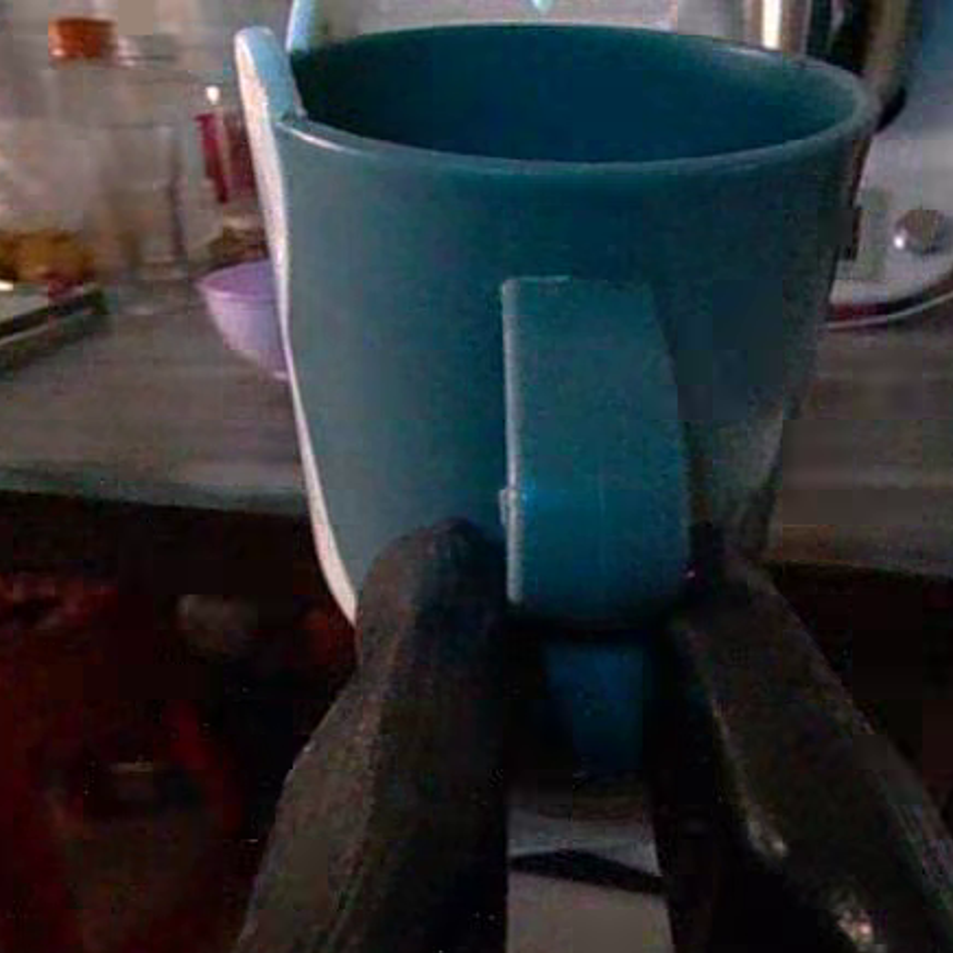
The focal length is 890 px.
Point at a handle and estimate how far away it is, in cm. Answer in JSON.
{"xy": [595, 449], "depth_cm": 7.2}
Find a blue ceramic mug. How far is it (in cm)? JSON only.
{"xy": [558, 263], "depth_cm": 8.2}
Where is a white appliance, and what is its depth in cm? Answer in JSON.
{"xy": [930, 184], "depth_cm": 65.3}
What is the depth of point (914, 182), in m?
0.66
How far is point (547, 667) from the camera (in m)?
0.08
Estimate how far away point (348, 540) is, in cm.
11.1
